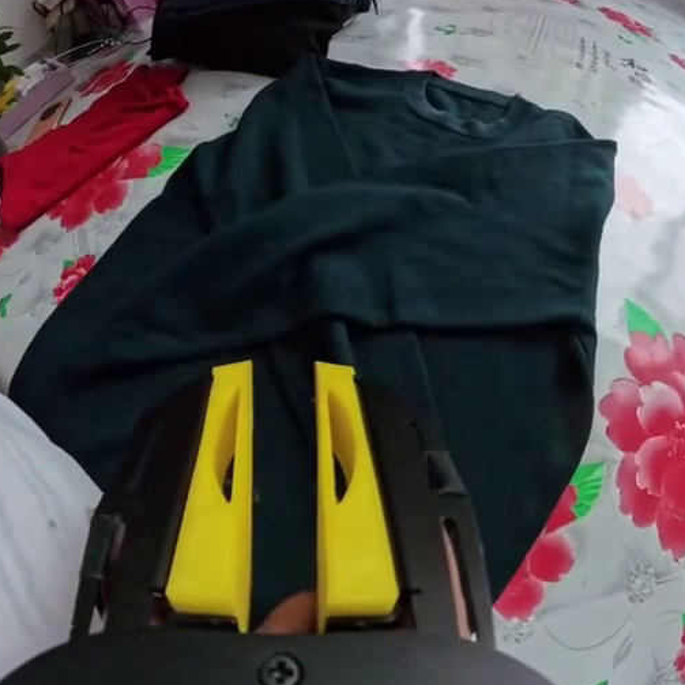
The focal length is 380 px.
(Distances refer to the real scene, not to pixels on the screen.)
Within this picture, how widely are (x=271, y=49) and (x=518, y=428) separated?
2.453ft

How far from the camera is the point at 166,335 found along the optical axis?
41.0 cm

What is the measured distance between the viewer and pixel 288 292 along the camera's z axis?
1.338 ft

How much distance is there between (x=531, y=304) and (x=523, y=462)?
16.6 centimetres

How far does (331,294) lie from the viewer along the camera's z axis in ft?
1.289

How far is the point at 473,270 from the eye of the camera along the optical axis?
420mm

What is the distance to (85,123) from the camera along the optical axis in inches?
24.55

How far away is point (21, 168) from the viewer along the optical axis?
1.899 ft

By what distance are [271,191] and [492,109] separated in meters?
0.392

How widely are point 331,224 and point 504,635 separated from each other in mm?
463

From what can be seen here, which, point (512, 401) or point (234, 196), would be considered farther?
point (234, 196)

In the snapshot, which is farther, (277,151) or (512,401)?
(277,151)

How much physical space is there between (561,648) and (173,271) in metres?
0.605

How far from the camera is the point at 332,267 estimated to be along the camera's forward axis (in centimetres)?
40.9

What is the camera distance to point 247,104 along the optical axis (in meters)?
0.610

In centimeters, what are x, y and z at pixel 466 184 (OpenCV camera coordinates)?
(16.5, -20.3, 46.9)

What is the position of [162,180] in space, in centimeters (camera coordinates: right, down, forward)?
(-27.9, -27.0, 54.3)

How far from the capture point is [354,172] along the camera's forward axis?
49.2 cm

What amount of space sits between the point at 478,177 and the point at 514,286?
0.164 metres

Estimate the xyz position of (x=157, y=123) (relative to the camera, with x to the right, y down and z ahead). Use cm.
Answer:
(-32.5, -42.1, 59.4)

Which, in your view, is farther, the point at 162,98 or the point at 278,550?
the point at 162,98

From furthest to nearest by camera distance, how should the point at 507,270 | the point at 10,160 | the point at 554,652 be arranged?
the point at 10,160 > the point at 507,270 > the point at 554,652

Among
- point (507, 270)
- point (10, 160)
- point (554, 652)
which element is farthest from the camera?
point (10, 160)
